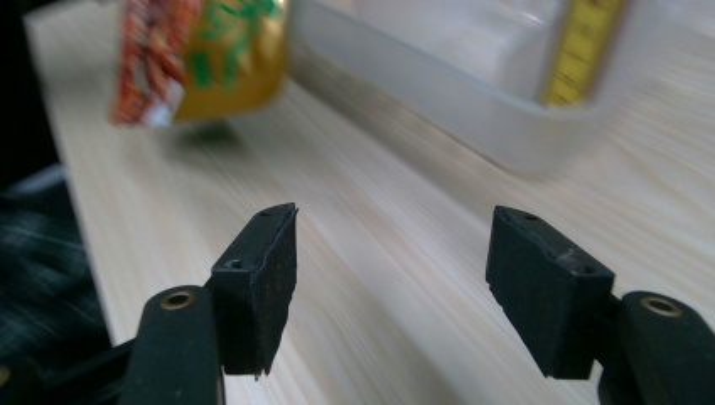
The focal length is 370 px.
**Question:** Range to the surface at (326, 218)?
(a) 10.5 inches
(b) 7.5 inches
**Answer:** (b) 7.5 inches

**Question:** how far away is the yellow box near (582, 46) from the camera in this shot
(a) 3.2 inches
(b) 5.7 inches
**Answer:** (b) 5.7 inches

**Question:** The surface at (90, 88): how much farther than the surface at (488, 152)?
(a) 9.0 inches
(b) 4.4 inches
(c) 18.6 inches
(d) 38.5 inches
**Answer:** (b) 4.4 inches

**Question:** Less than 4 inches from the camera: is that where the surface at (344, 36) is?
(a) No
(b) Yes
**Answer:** (a) No

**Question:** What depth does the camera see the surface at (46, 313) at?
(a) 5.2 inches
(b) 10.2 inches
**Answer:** (b) 10.2 inches

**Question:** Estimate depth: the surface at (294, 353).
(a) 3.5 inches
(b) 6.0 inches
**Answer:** (b) 6.0 inches

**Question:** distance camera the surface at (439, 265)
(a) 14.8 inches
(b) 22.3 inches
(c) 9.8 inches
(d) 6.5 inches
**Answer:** (d) 6.5 inches

